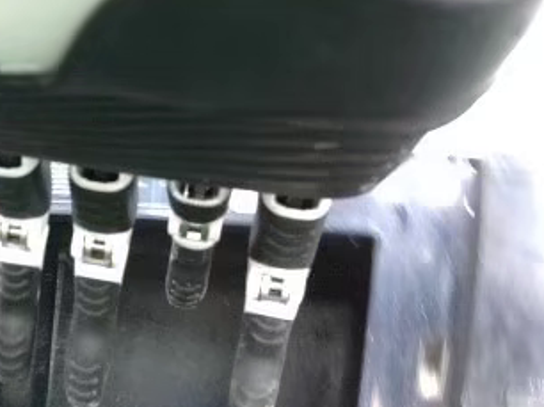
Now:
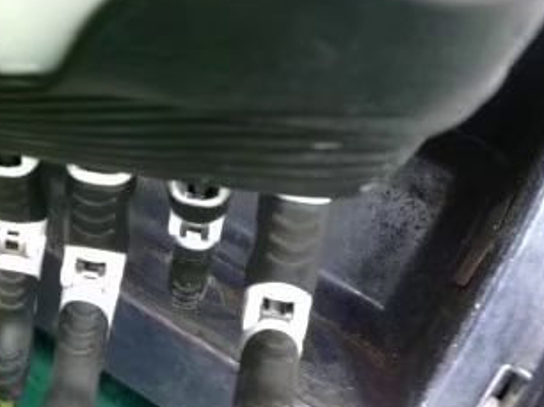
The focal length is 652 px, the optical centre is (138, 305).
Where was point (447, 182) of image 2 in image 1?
[347, 323]
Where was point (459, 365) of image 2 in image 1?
out of view
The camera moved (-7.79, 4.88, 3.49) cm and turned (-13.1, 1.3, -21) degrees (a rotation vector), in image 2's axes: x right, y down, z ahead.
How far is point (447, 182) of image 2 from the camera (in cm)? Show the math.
In image 1: (347, 323)
Lens distortion: too large to triangulate
Depth ≈ 46.3 cm
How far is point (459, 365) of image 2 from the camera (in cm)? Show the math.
In image 1: out of view, so can't triangulate
Depth ≈ 22.4 cm
